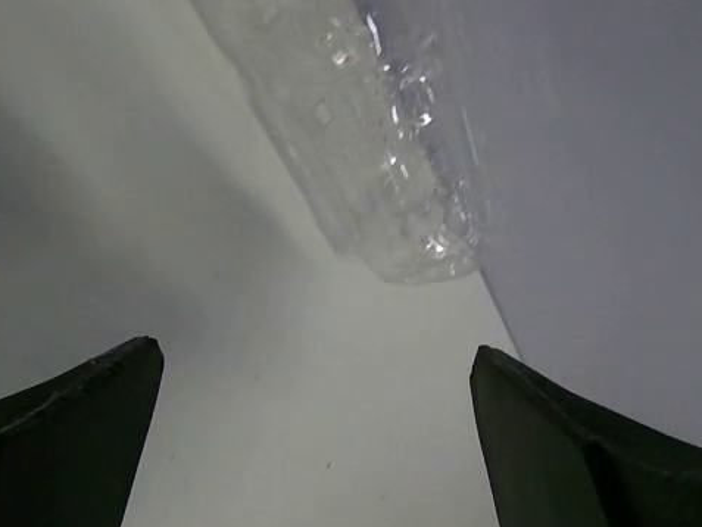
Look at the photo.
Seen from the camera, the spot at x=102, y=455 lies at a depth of 113mm.
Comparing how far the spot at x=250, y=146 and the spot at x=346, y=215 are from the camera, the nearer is the spot at x=250, y=146.
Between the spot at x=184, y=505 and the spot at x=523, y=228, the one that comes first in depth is the spot at x=184, y=505.
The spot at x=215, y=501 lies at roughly 229mm from the camera.
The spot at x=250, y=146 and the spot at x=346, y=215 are 58mm apart.
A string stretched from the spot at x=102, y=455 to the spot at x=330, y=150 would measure 132mm.
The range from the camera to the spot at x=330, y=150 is 210mm.
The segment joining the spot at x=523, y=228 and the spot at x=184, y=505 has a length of 202mm.
